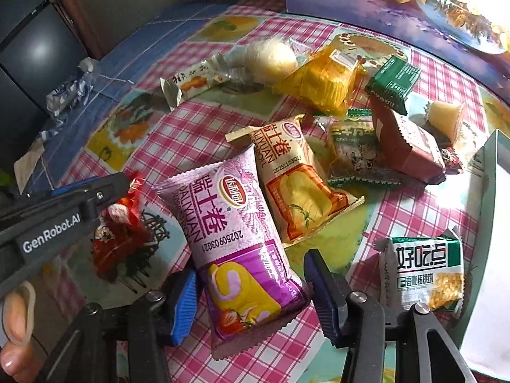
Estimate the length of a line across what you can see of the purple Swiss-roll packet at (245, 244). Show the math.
Real size ≈ 4.1 cm
Edge pixels: (194, 265), (277, 232)
Size in pixels = √((277 - 194)² + (265 - 232)²) = 89 px
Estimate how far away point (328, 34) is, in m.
0.269
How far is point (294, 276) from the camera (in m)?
0.096
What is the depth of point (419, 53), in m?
0.227
